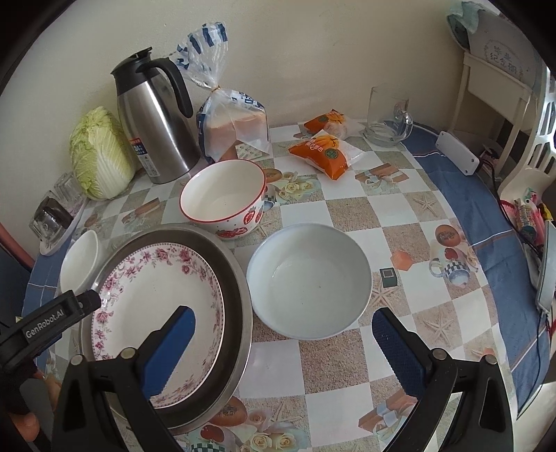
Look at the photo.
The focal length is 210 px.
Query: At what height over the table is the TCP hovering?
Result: 3.8 inches
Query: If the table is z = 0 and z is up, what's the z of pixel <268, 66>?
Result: 5.8 inches
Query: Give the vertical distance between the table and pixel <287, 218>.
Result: 0.0 inches
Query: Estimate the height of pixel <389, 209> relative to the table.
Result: 0.0 inches
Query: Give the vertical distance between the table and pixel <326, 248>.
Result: 1.4 inches
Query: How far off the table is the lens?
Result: 8.8 inches
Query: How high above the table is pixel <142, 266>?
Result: 1.7 inches
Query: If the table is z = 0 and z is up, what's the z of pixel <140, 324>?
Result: 1.2 inches
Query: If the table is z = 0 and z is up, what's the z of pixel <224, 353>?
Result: 2.2 inches
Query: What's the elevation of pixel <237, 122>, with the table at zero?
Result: 3.5 inches
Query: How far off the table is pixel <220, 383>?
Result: 2.3 inches
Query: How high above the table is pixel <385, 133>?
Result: 0.8 inches
